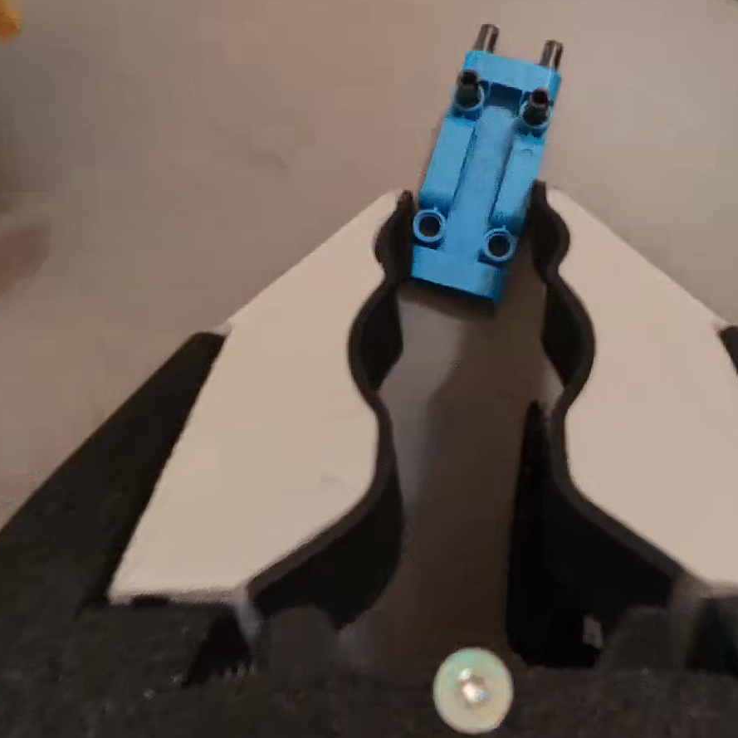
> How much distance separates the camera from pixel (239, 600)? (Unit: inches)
2.7 in
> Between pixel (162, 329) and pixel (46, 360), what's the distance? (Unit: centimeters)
2.4 cm
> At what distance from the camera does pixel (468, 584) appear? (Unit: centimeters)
15.1 cm
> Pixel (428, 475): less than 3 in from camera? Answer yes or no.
No
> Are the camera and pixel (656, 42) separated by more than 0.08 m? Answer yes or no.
Yes
